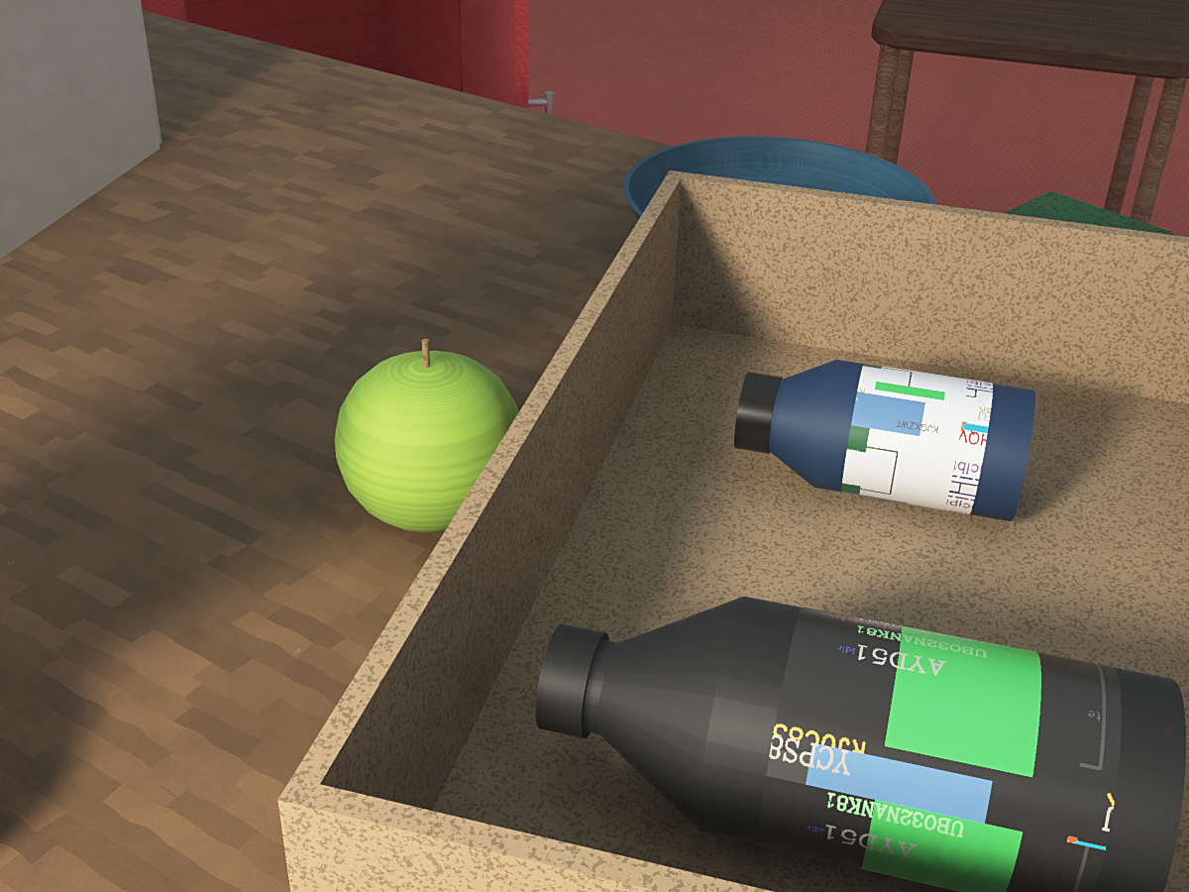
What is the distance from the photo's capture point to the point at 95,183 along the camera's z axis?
756 millimetres

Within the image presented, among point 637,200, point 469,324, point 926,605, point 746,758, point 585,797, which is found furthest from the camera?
point 637,200

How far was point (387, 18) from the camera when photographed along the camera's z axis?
76.49 inches

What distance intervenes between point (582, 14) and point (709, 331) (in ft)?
10.114

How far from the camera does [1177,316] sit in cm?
57.4

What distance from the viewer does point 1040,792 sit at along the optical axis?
1.093 feet

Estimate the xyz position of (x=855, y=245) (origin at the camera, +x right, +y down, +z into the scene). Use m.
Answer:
(0.112, -0.086, 0.596)

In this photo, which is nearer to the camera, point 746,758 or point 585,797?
point 746,758

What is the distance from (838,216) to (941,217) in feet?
0.140

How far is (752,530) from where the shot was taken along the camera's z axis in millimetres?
508

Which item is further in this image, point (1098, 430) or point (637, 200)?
point (637, 200)

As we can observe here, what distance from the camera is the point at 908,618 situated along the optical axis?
468 mm

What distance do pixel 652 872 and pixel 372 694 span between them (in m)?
0.082

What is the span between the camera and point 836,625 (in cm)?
36.5

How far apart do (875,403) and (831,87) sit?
9.033 feet

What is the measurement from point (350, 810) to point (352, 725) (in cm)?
2.5

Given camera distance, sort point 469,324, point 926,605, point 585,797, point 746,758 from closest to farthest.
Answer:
point 746,758 → point 585,797 → point 926,605 → point 469,324

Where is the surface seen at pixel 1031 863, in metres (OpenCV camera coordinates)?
(0.106, 0.102, 0.337)

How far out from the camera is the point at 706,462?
545 millimetres

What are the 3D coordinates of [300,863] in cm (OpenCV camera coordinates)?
(-6.6, 9.3, 30.9)

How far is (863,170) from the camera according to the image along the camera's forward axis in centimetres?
74.4

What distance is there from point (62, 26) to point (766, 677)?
547 mm
